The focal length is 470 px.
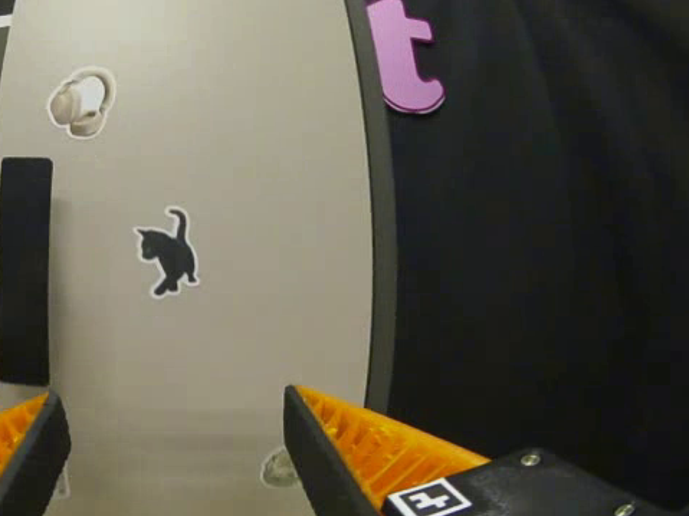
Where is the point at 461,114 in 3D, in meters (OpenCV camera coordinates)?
(0.241, -0.290, 0.834)

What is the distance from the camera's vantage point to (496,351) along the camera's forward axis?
823mm

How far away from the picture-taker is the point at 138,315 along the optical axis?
0.26 meters

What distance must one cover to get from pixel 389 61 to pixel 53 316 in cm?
76.9

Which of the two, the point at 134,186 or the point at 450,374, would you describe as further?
the point at 450,374

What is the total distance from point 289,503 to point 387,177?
0.877 ft

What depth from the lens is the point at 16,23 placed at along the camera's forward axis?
23.1 cm

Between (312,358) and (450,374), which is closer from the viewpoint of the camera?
(312,358)

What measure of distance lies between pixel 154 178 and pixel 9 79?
0.14m

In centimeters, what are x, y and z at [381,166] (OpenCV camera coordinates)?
(2.8, -6.9, 31.2)

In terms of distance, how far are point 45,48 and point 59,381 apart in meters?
0.27

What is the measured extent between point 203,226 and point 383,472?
20.5 cm

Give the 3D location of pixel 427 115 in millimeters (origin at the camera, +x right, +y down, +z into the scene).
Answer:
(170, -284, 819)

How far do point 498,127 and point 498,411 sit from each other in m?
0.60

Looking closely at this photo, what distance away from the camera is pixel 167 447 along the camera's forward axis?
0.27 m

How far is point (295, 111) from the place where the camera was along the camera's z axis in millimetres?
288

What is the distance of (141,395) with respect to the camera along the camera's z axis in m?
0.26

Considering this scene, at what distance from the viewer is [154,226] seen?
261mm

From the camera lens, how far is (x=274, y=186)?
28.3 cm

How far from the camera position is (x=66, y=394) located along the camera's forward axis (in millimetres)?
247
